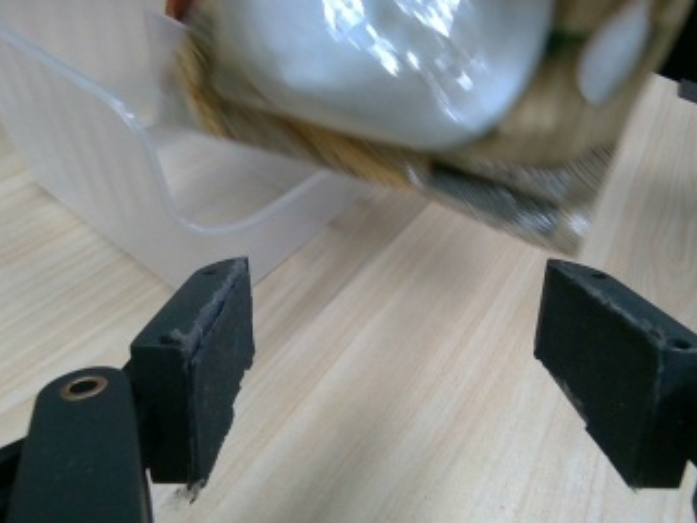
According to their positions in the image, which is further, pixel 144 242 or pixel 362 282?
pixel 362 282

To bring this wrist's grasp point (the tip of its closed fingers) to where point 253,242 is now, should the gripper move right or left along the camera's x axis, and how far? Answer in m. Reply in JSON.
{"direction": "left", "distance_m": 0.046}

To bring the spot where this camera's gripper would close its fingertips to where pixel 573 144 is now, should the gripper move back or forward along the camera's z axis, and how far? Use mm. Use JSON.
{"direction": "forward", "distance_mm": 26}

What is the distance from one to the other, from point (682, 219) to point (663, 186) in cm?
3.4

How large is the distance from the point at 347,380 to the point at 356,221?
0.305ft

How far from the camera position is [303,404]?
17.6 centimetres

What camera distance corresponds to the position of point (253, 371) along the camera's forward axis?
181 millimetres

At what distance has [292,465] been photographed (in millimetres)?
161

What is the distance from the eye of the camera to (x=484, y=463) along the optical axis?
0.562 feet

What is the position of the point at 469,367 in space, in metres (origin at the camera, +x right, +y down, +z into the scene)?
(0.051, 0.044, 0.198)

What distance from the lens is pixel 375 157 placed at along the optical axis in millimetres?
139

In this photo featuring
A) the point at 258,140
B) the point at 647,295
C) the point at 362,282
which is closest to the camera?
the point at 258,140

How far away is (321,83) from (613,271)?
0.207 metres

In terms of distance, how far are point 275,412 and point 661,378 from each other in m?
0.133

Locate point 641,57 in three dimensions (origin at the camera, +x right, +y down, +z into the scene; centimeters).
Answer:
(8.4, -5.8, 13.4)

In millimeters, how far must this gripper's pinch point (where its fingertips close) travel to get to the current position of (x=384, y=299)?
103

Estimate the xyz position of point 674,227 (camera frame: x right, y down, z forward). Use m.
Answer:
(0.205, -0.021, 0.293)

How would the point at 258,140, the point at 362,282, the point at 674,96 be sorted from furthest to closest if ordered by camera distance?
1. the point at 674,96
2. the point at 362,282
3. the point at 258,140

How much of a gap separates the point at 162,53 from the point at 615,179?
11.59 inches

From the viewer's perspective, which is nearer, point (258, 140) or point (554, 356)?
point (554, 356)

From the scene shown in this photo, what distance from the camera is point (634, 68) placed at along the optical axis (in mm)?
135

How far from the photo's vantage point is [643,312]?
75 mm

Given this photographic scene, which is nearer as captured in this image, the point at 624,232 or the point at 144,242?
the point at 144,242

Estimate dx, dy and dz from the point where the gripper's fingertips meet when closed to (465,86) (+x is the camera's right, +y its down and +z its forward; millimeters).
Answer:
(21, -57, 18)

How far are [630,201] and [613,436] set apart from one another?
0.277m

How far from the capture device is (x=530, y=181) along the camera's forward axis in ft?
0.462

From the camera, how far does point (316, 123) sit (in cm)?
13.3
